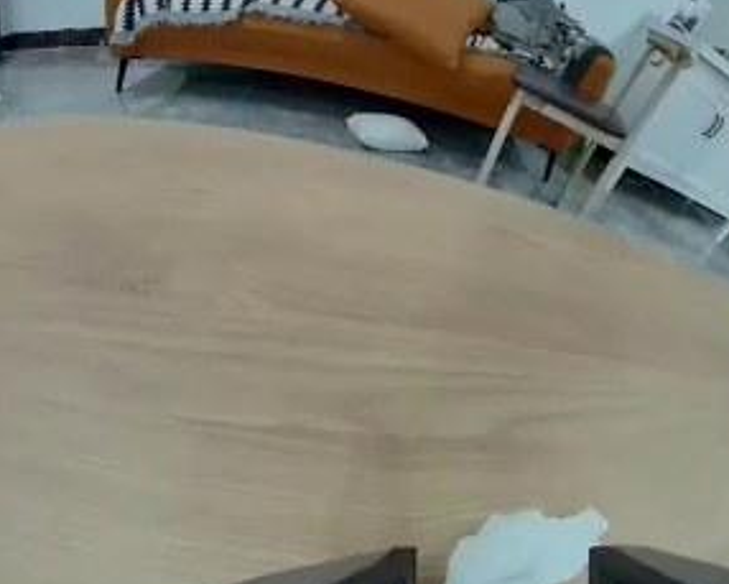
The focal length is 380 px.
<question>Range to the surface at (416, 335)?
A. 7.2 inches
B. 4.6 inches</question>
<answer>A</answer>
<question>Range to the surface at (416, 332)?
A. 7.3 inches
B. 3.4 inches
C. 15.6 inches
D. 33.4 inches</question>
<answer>A</answer>
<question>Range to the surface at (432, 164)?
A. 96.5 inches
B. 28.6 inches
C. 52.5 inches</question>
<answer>C</answer>
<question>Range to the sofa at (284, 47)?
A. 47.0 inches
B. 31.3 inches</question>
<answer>A</answer>
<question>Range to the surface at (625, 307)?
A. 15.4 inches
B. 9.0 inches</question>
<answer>B</answer>
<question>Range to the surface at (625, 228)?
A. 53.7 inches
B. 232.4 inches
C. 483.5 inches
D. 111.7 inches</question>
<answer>A</answer>
